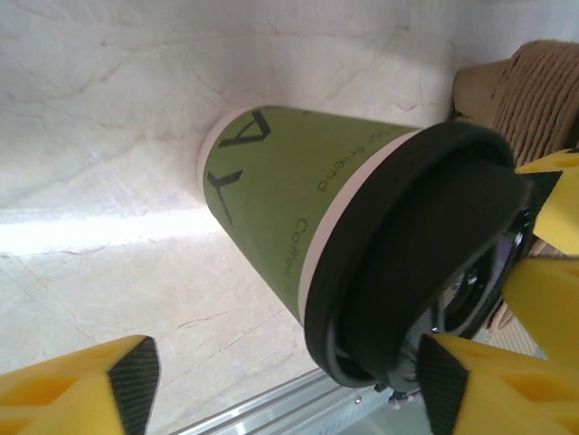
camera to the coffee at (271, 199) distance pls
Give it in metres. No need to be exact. 0.11 meters
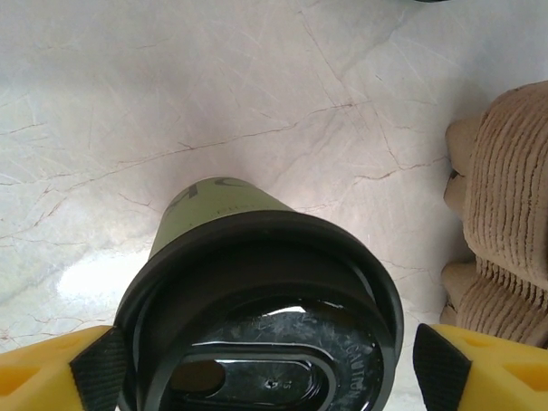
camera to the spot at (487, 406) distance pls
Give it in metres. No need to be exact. 0.07 meters
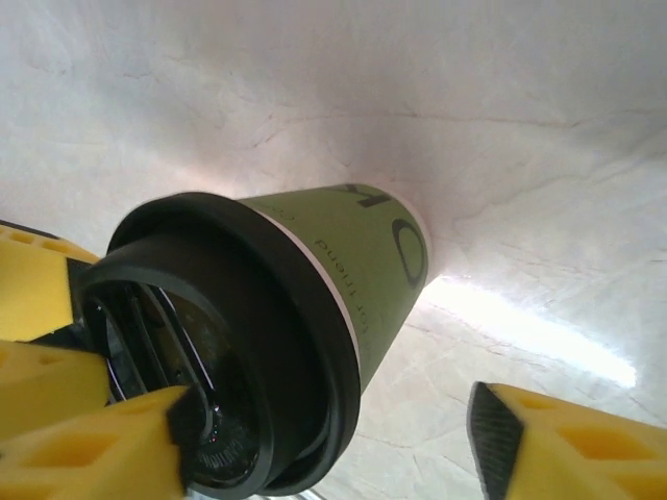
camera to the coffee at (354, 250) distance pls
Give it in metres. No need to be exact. 0.11 meters
